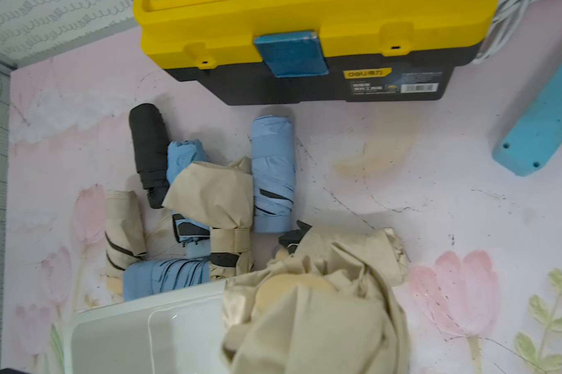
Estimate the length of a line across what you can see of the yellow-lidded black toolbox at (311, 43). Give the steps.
True span ~ 34.8 cm
Endpoints: (141, 43), (480, 43)
Span in pixels = 480 - 141 = 339 px
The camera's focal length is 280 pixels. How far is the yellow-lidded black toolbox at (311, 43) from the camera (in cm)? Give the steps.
Distance = focal length * true span / span in pixels = 280 * 34.8 / 339 = 28.7 cm
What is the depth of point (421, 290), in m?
0.360
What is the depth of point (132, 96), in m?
0.522
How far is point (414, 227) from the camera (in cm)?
36.8
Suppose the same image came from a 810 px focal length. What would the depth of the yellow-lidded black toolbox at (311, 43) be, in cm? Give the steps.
Distance = focal length * true span / span in pixels = 810 * 34.8 / 339 = 83.2 cm
